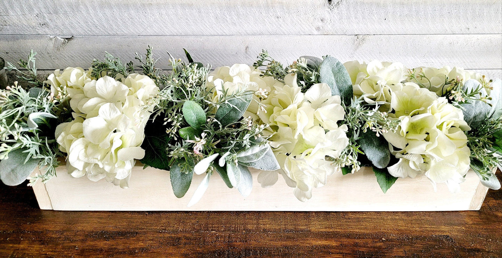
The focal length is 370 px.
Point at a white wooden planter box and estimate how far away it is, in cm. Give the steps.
Location: (272, 197)
Endpoints: (36, 193), (483, 193)
Apparent size = 483 - 36 = 447 px
True size ≈ 83.4 cm
Distance from the camera = focal length * true size / apparent size = 370 * 83.4 / 447 = 69.0 cm
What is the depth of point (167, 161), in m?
0.603
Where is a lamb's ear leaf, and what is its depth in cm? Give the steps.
Location: (336, 78)
Endpoints: (324, 58), (350, 103)
Apparent size = sqrt((350 - 324)^2 + (103 - 58)^2) = 52 px
True size ≈ 8.9 cm
Distance from the camera = focal length * true size / apparent size = 370 * 8.9 / 52 = 63.3 cm
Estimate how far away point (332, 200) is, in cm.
70.3
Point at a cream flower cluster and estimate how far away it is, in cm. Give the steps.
Location: (303, 135)
Endpoints: (295, 74), (303, 200)
Apparent size = sqrt((303 - 295)^2 + (200 - 74)^2) = 126 px
True size ≈ 20.1 cm
Distance from the camera = focal length * true size / apparent size = 370 * 20.1 / 126 = 59.0 cm
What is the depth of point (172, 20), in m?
0.778
